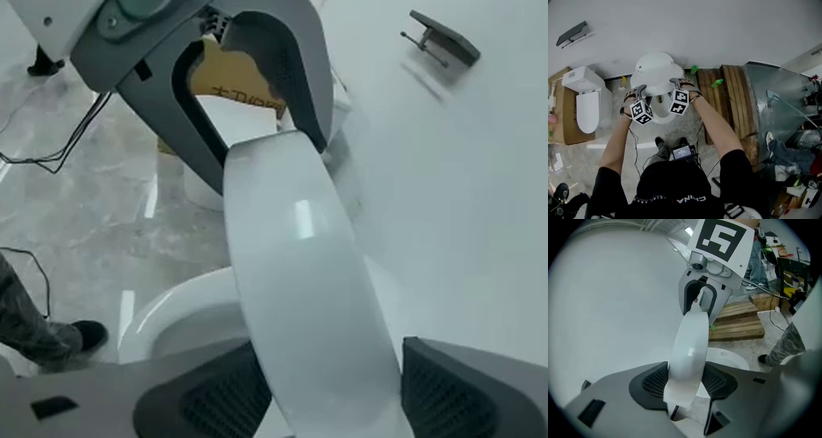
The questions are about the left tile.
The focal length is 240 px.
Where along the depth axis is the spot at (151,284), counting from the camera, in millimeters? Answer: Around 932 millimeters.
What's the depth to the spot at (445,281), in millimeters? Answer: Around 481 millimeters.
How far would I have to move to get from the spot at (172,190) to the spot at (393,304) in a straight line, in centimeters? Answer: Around 113.0 centimeters.
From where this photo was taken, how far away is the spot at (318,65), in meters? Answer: Around 0.121 meters.
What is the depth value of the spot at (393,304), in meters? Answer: Around 0.557 meters.
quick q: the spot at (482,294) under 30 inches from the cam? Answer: Yes.
